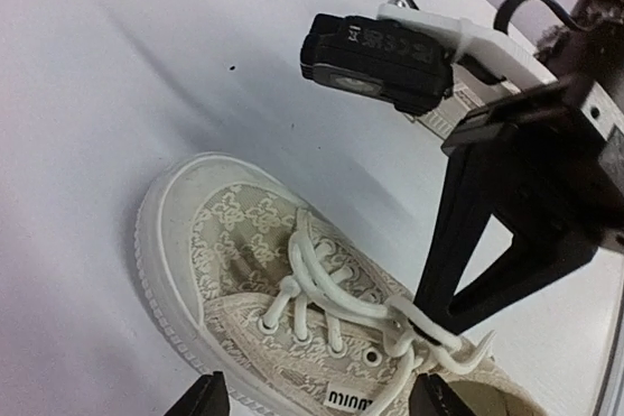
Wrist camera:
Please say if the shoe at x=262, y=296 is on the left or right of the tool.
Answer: Left
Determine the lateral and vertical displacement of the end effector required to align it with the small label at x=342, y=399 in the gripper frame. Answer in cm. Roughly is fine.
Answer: Right 1 cm, down 5 cm
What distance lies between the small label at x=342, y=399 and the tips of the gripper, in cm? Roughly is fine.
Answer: Approx. 6 cm
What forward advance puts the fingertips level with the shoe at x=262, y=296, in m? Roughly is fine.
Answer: Approx. 0.06 m
